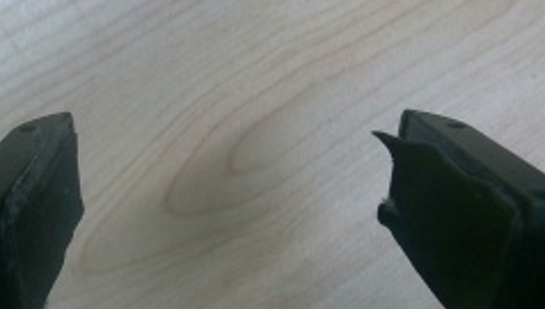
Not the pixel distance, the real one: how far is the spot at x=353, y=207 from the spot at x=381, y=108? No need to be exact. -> Close to 3 cm.
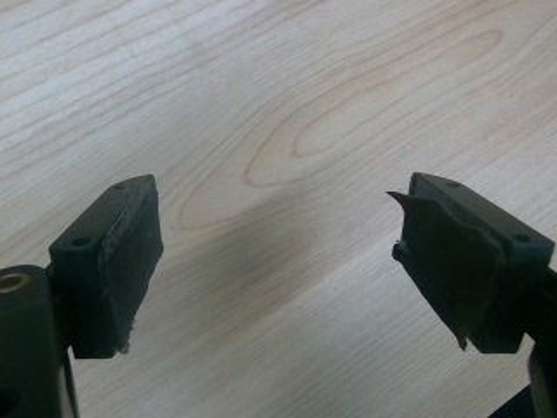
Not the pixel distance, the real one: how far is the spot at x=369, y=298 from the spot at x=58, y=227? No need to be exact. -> Close to 12 cm.
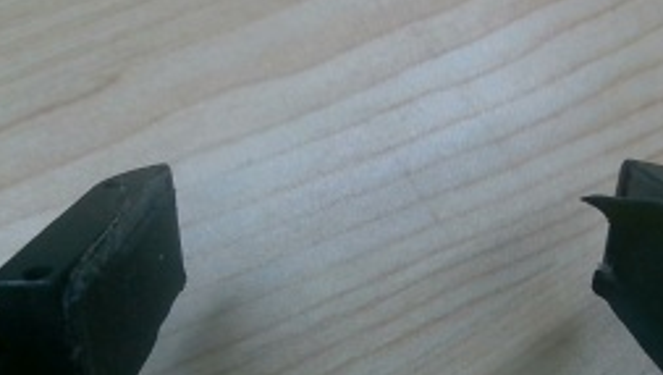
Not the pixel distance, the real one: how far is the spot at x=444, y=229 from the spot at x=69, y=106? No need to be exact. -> Close to 9 cm.
